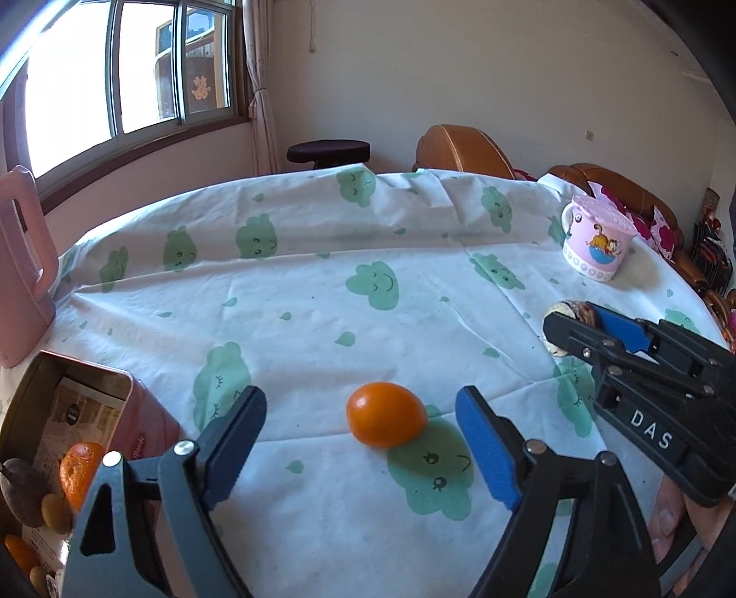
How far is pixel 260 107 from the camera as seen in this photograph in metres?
1.574

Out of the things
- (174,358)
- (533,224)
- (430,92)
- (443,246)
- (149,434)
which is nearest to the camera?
(149,434)

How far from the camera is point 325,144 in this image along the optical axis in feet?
5.850

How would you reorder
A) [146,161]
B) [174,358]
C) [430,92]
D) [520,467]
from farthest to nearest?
[430,92]
[146,161]
[174,358]
[520,467]

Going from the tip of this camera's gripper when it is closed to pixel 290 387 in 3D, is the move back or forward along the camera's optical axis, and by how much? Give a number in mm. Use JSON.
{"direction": "forward", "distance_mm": 29}

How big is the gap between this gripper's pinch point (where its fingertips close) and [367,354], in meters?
0.051

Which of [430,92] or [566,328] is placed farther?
[430,92]

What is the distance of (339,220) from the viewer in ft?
0.905

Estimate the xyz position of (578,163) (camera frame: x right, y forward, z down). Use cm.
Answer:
(203.7, 173.5, -141.7)

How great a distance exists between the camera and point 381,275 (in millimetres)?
248

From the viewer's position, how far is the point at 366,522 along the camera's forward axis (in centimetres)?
10.5

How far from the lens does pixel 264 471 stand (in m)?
0.122

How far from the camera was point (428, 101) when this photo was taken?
1.719m

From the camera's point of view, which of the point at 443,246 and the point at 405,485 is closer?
the point at 405,485

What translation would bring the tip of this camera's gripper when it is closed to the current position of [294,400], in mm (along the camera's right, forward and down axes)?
(-37, 23, 14)

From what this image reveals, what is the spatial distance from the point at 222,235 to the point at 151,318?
0.367 feet

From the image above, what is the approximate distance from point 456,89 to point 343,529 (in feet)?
8.313

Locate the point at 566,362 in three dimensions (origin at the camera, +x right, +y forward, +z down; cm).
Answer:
(15.4, 16.7, 3.6)

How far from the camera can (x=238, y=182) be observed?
281 mm

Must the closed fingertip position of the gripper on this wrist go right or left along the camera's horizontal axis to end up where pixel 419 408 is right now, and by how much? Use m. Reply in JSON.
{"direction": "right", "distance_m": 0.030}

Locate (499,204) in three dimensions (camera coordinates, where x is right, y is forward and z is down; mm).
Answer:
(174, 300, -138)

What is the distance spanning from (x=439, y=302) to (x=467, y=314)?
0.025 m

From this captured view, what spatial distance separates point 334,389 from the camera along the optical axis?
0.161 meters

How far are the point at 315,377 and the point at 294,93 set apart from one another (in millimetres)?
2468

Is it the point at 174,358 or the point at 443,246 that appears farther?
the point at 443,246

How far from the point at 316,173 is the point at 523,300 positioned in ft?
0.837

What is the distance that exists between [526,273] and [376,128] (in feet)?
7.309
